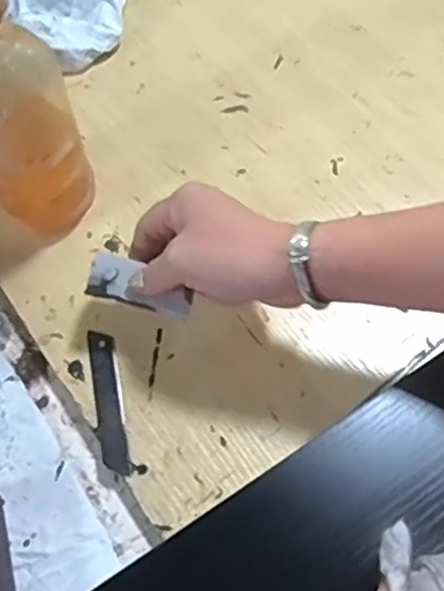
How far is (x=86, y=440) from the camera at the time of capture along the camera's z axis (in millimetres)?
459

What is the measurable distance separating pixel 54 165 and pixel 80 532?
235 mm

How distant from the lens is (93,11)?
22.69 inches

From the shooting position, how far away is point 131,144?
1.776ft

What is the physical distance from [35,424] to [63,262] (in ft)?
0.39

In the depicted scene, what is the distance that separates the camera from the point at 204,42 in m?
0.58

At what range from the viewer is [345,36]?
58.1 cm

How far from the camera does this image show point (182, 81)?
1.860 feet

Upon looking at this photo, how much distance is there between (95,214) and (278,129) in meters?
0.16

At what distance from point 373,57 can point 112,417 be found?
368 millimetres

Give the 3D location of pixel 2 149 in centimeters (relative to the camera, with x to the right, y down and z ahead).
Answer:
(-13.4, -8.9, 41.3)

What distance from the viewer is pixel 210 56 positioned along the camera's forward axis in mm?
576

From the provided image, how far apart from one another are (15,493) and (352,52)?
43.6 centimetres

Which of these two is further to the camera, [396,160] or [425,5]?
[425,5]

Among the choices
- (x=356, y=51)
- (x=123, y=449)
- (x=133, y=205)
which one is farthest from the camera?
(x=356, y=51)

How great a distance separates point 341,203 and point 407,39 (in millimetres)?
177

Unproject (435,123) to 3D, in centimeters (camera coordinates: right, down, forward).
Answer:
(17.3, -13.9, 53.7)

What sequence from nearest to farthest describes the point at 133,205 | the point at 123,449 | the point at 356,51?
the point at 123,449, the point at 133,205, the point at 356,51

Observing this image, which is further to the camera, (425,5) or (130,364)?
(425,5)

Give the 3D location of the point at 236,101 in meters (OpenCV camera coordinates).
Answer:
(0.012, -0.161, 0.556)

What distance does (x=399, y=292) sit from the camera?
0.35m

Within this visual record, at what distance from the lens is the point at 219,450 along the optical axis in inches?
17.20

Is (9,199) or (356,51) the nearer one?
(9,199)
